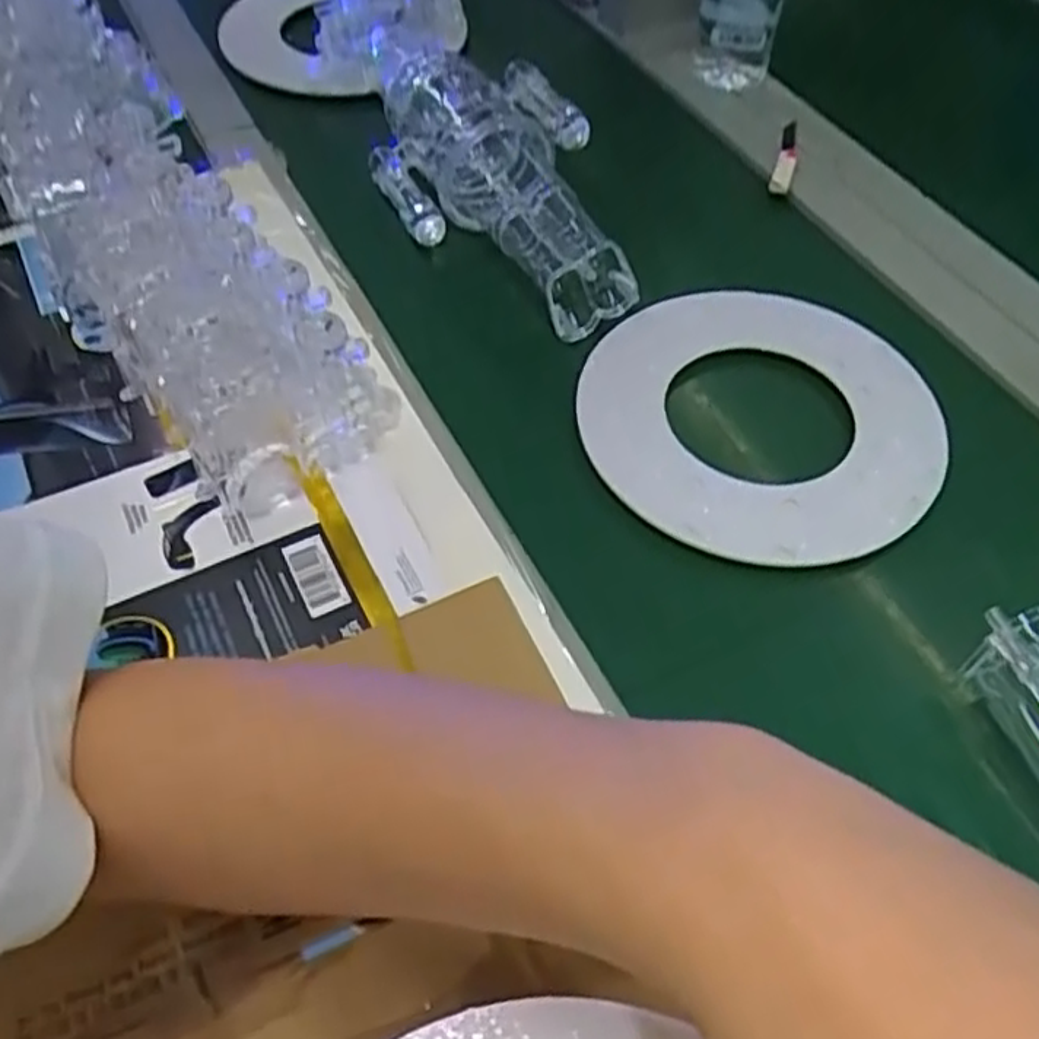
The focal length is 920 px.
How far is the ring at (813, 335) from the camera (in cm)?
50.4
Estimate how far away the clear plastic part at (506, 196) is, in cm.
56.6
